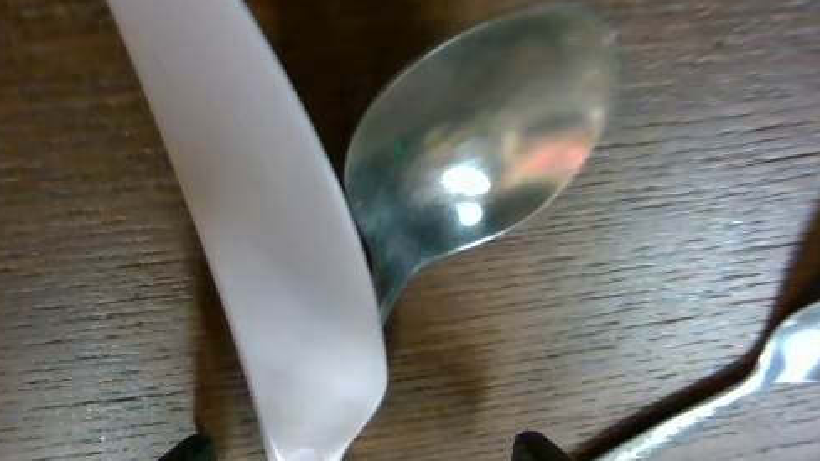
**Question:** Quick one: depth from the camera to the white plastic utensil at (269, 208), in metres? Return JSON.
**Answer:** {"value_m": 0.069}

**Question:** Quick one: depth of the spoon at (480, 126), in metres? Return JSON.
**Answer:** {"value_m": 0.066}

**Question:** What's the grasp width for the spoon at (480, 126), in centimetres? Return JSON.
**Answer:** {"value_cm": 2.5}

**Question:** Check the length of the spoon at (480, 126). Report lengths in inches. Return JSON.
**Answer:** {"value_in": 1.6}

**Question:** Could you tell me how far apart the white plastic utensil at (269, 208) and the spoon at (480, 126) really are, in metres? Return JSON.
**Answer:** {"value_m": 0.028}

